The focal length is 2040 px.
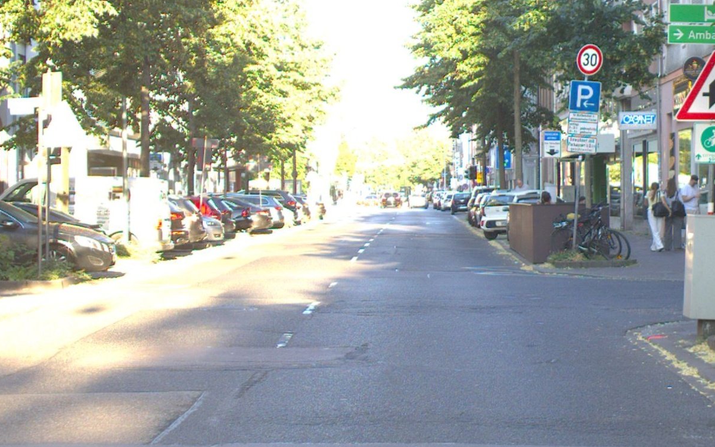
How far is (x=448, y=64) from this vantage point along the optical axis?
69867 millimetres

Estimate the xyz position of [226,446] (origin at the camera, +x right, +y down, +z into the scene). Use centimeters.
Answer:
(-79, 134, 1234)

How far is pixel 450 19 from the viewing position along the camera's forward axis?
6890 cm

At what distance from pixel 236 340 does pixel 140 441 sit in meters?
8.36

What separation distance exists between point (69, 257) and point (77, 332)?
40.5 feet

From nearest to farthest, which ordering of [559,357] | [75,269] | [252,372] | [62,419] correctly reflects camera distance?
[62,419], [252,372], [559,357], [75,269]

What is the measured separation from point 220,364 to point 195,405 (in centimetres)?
382

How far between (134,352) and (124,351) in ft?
1.18

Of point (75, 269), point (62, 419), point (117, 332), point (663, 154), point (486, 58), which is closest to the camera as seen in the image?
point (62, 419)

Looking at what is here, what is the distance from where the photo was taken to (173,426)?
43.7ft

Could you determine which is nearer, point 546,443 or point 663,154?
point 546,443

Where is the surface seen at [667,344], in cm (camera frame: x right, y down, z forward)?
(318, 123, 2085)

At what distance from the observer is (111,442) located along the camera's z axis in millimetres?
12579

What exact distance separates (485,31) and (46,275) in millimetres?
34395

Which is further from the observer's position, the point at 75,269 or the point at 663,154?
the point at 663,154

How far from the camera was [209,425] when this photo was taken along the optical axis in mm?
13479

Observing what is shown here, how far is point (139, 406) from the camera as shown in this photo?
14562 mm

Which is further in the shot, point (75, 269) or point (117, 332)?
point (75, 269)

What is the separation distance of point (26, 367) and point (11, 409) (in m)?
3.74

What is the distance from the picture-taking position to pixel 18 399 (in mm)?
15252

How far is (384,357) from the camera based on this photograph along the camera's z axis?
18984 millimetres

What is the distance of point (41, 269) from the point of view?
33965mm

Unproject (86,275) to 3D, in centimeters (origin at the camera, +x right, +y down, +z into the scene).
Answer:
(-445, 86, 3377)
